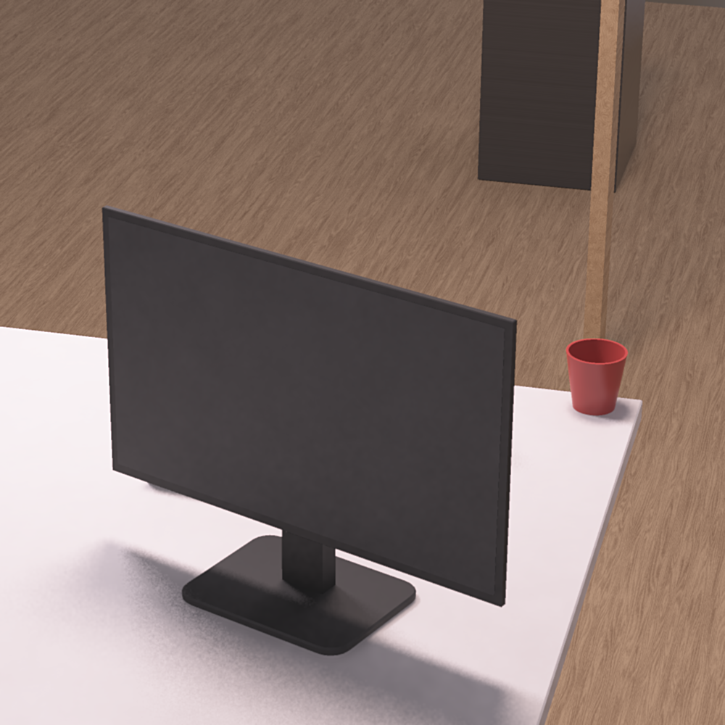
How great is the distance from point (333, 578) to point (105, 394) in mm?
583

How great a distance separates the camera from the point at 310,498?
252.8cm

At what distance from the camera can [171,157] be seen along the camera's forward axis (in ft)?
19.661

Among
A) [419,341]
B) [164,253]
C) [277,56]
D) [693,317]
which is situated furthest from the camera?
[277,56]

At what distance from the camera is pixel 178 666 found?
8.089 feet

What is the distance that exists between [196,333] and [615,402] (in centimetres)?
70.0

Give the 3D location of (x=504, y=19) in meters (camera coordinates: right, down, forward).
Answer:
(0.343, -0.825, 5.676)

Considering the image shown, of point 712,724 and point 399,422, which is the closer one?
point 399,422

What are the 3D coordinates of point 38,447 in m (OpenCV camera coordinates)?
(-0.400, 0.105, 2.914)

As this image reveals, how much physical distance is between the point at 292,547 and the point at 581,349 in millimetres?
614

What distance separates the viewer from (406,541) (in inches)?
97.25

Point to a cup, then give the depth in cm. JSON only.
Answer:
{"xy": [595, 374], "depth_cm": 297.4}

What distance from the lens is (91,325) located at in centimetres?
505.3

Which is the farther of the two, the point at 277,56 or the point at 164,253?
the point at 277,56

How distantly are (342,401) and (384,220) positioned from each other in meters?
3.190

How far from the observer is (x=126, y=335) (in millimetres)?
2602

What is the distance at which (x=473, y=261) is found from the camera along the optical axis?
5.394 m

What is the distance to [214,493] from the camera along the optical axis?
2609mm
